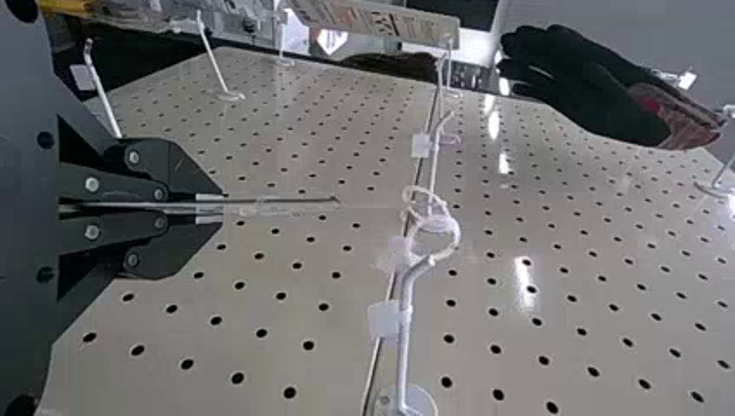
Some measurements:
Roughly how much farther back than the hook at (403,345) is the pegboard at (520,226)? Give it in centimeters. Number only.
17.1
Point (630,186) is how far from the camera? Give it in centimeters. Number only.
42.2
Please tell me the depth of point (571,297) as seen from the camera. Give it in centimeters. Number only.
27.3
what is the distance from camera to point (555,103) minus the distance to point (680,271)
Give it in centimeters. Number only.
12.2
Distance of the pegboard at (520,226) relative to the hook at (403,345)? Give it in centimeters. Number only.
21.3
closer one? point (442,344) / point (687,302)
point (442,344)
